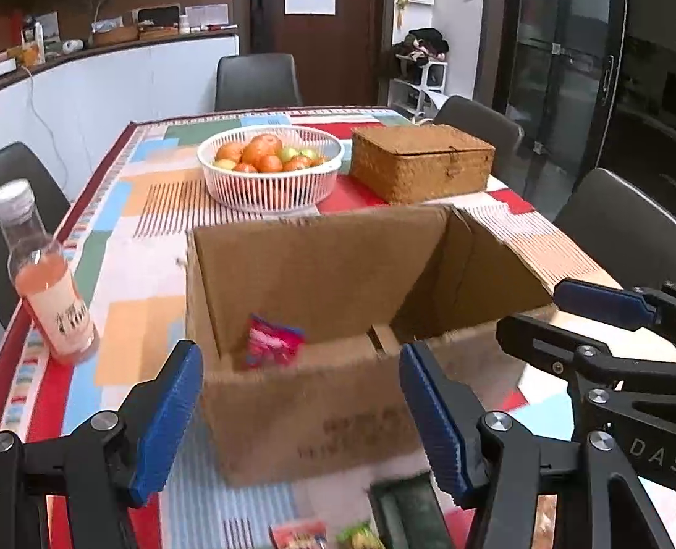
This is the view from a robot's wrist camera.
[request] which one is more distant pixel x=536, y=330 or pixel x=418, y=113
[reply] pixel x=418, y=113
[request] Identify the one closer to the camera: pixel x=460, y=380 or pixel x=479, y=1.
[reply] pixel x=460, y=380
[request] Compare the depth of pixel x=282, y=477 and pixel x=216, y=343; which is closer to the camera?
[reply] pixel x=282, y=477
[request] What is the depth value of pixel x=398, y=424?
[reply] approx. 24.3 cm
